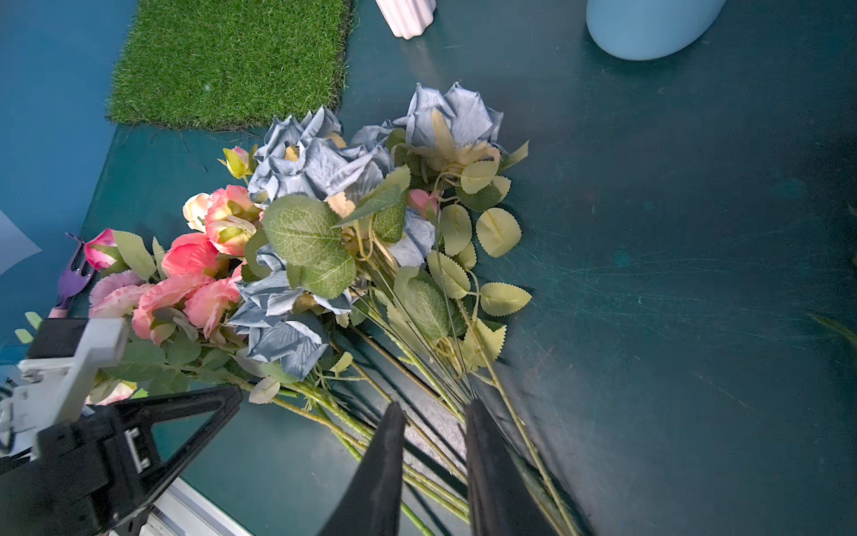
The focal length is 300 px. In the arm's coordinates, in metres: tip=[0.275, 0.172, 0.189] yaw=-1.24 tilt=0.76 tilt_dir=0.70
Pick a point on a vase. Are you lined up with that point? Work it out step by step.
Vase: at (638, 28)
Going straight down, the gripper lands at: (494, 366)
Gap right in the picture ≈ 0.125 m
Gap up in the picture ≈ 0.240 m
Picture right, in the arm's axes = (cos(yaw), sin(yaw)) = (cos(-1.24), sin(-1.24)) = (0.325, -0.946)
Picture up, in the arm's axes = (-sin(yaw), cos(yaw)) = (0.946, 0.325)
Move = gap right × picture right + gap up × picture up = 0.125 × (0.325, -0.946) + 0.240 × (0.946, 0.325) = (0.268, -0.040) m
Target = tip + move = (0.275, 0.172) + (0.268, -0.040) = (0.543, 0.132) m
Length of the move = √(0.268² + (-0.040)²) = 0.271 m
Lined up (within 0.02 m)? 0.271 ≥ 0.02, so no
